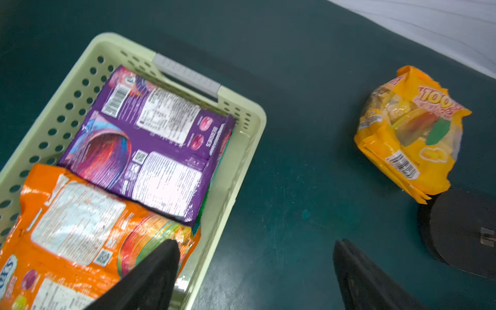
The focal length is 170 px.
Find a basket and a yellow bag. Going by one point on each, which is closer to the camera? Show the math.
Basket: at (111, 51), depth ≈ 20.7 cm
Yellow bag: at (410, 129), depth ≈ 26.0 cm
Depths: 20.7 < 26.0
Closer to the camera: basket
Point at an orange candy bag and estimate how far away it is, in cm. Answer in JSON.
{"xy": [81, 235], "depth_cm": 18.0}
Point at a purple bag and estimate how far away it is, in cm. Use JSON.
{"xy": [145, 149], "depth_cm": 20.4}
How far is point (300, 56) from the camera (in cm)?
32.3
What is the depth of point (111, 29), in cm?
28.7
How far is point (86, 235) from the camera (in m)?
0.180
